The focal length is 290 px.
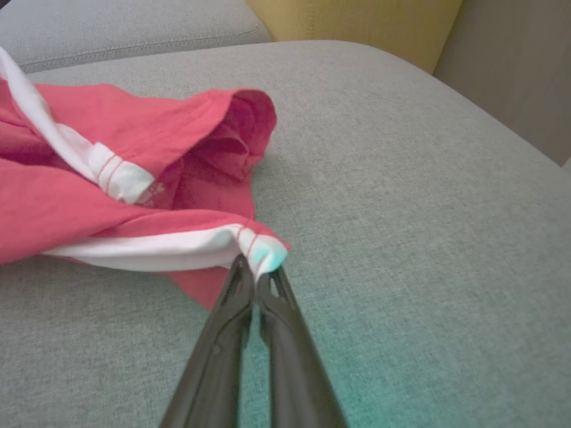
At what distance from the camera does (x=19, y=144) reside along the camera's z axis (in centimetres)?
14.5

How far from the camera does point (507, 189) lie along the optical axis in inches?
8.07

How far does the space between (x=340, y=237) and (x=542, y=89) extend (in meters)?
0.538

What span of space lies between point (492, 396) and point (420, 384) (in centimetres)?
2.9

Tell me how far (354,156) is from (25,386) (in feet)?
0.707

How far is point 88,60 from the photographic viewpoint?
43.6cm

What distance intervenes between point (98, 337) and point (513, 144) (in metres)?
0.305

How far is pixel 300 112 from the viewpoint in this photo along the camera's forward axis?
250mm

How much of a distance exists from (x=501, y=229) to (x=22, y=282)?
10.00 inches

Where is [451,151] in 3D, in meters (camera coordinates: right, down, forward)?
(0.119, -0.045, 0.229)

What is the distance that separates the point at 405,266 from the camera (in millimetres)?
152

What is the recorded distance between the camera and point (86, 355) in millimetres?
103

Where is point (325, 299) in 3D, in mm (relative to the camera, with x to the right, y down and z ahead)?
(18, 40, 135)

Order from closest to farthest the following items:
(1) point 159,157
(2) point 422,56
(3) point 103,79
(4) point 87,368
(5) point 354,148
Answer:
(4) point 87,368
(1) point 159,157
(5) point 354,148
(3) point 103,79
(2) point 422,56

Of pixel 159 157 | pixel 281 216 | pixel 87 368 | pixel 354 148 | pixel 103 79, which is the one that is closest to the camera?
pixel 87 368

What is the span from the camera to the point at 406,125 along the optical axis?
0.251m

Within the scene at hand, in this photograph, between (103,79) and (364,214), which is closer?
(364,214)

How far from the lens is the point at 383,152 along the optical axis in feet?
0.722

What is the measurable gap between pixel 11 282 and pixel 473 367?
20.9 centimetres

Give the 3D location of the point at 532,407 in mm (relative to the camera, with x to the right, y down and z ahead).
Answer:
(97, 75, 114)

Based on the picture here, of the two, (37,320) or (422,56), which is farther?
(422,56)

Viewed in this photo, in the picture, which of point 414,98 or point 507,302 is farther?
point 414,98

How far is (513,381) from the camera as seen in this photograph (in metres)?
0.120
